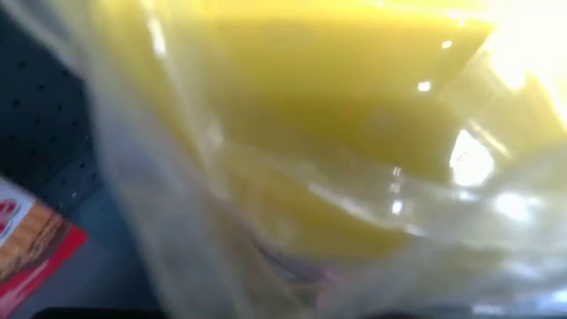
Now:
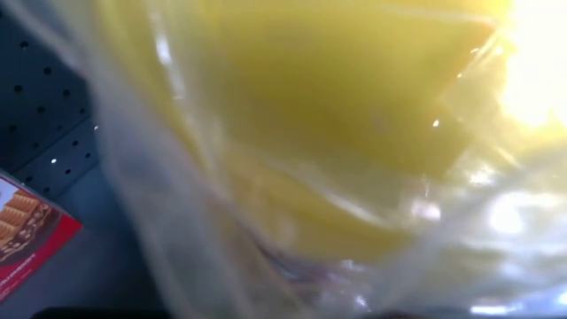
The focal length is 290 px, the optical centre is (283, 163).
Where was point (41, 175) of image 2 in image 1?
[54, 193]
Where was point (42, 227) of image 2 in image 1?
[54, 237]
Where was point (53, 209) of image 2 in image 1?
[64, 221]
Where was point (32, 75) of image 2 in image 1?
[48, 109]
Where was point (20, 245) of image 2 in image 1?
[35, 253]
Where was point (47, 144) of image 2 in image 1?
[59, 167]
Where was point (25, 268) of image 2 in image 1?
[39, 273]
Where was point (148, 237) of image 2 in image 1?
[146, 245]
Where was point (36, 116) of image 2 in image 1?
[51, 143]
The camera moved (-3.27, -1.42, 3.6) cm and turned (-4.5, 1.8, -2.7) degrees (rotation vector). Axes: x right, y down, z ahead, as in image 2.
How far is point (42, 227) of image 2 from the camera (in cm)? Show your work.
Same point in image 1: (54, 237)
Lens distortion: small
Without the rotation = (54, 237) rotated by (4.5, -1.8, 2.7) degrees = (40, 204)
Disparity in y = 204 - 227 = -23 px
Pixels from centre = 204 - 163 = 41 px
Depth = (focal length * move down - pixels from centre * move ahead) / disparity = (290 * (-1.42) - 41 * 3.6) / (-23) = (-411.8 - 147.6) / (-23) = -559.4 / (-23) = 24.3 cm
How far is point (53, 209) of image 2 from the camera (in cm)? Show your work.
Same point in image 1: (64, 221)
Lens distortion: small
Without the rotation = (64, 221) rotated by (4.5, -1.8, 2.7) degrees = (50, 188)
Disparity in y = 188 - 209 = -21 px
Pixels from centre = 188 - 163 = 25 px
Depth = (focal length * move down - pixels from centre * move ahead) / disparity = (290 * (-1.42) - 25 * 3.6) / (-21) = (-411.8 - 90) / (-21) = -501.8 / (-21) = 23.9 cm
